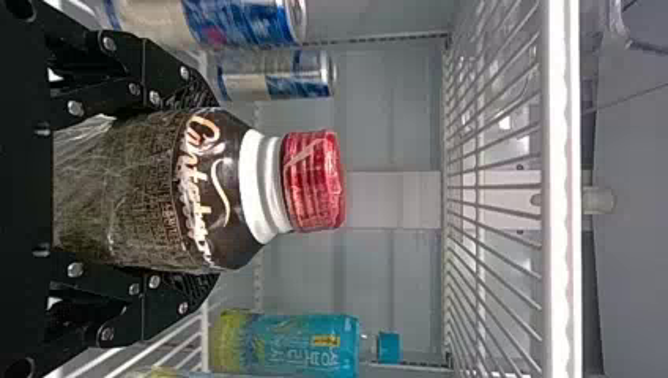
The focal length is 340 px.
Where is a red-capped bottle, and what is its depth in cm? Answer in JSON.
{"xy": [200, 186], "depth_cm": 11.6}
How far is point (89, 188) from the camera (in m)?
0.123
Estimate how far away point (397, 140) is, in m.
0.512
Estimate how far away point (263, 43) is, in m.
0.235
